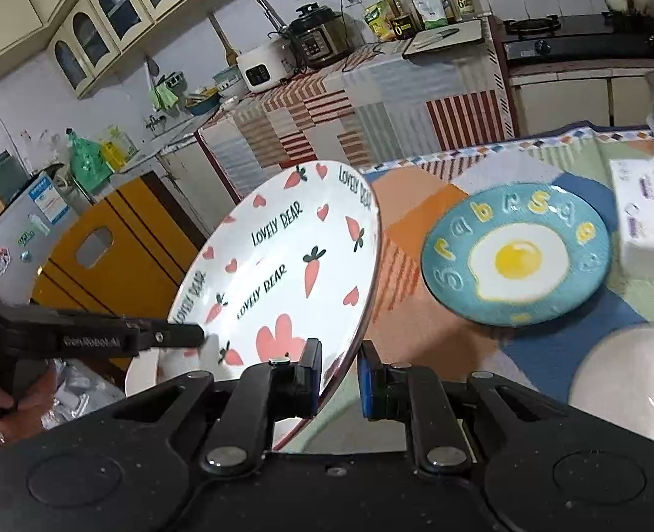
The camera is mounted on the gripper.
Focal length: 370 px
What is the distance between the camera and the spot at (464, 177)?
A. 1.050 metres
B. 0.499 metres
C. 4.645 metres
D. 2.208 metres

B

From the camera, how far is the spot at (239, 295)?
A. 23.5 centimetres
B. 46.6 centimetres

A

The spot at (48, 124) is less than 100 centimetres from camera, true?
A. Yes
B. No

B

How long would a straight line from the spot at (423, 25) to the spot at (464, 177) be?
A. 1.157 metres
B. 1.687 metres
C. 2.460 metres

A

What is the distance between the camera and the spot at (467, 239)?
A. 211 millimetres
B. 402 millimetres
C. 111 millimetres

B

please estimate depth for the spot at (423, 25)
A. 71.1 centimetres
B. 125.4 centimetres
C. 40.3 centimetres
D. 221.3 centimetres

B

